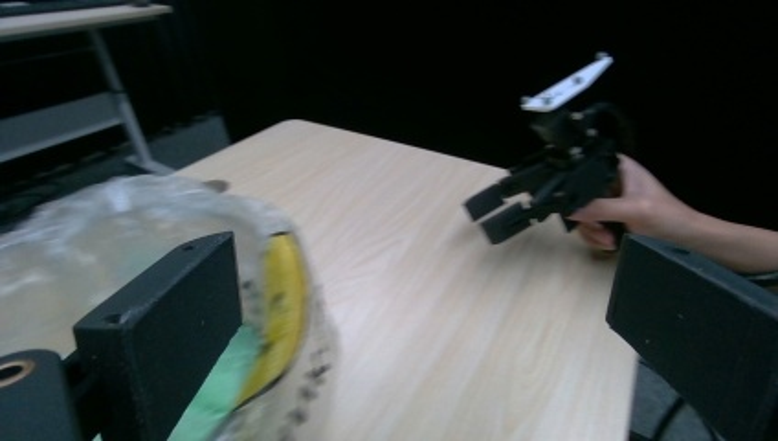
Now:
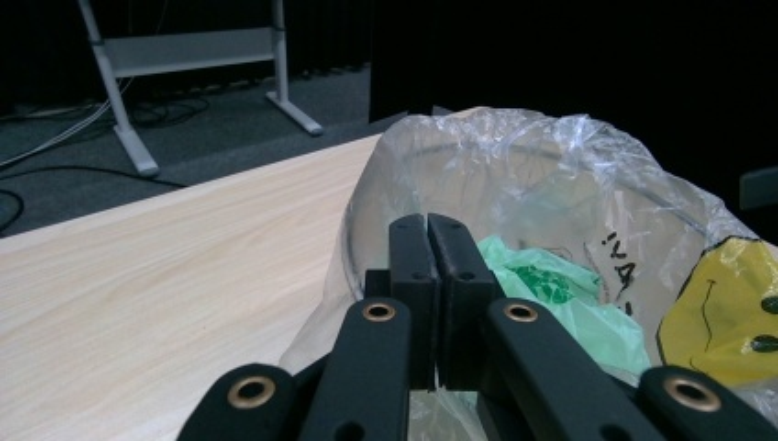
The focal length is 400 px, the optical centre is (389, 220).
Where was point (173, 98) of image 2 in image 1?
[16, 190]
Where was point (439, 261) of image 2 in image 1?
on the gripper
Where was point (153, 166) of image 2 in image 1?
hidden
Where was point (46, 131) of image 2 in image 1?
out of view
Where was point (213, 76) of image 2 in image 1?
[60, 155]
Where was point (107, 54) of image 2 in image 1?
out of view
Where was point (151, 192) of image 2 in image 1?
hidden
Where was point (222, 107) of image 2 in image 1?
[78, 185]
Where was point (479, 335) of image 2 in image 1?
on the gripper
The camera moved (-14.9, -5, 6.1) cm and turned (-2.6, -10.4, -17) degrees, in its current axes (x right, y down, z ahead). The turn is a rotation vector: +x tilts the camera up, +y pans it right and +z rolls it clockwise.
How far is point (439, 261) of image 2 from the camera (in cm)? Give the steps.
In image 1: it moves with the camera, so can't triangulate
Estimated depth ≈ 9.2 cm
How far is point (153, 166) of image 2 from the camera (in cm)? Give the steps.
In image 1: hidden, so can't triangulate
Estimated depth ≈ 155.8 cm
